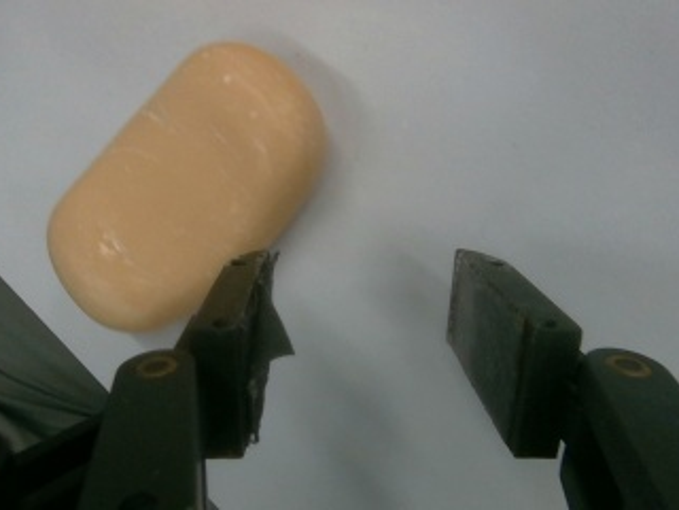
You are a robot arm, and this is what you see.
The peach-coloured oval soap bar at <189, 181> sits 133 millimetres from the camera.
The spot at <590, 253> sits 130 millimetres from the camera.
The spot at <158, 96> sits 138 millimetres from the camera.
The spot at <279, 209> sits 134 millimetres from the camera.
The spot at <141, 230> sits 134 millimetres from the camera.
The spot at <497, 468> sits 135 millimetres from the camera.
